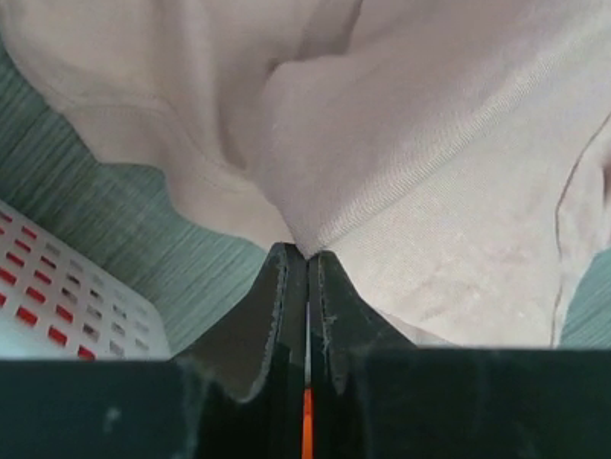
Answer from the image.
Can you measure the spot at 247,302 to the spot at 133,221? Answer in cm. 15.9
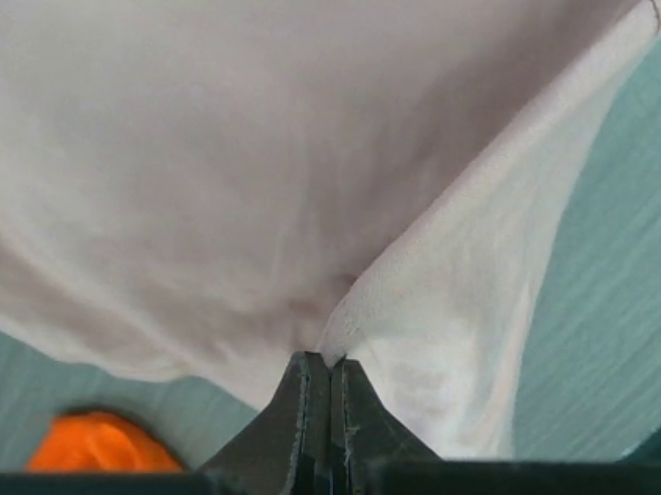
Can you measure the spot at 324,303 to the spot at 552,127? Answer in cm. 11.8
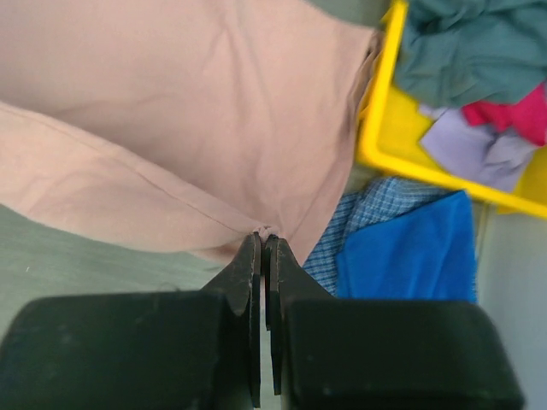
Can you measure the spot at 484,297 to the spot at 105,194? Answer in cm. 45.0
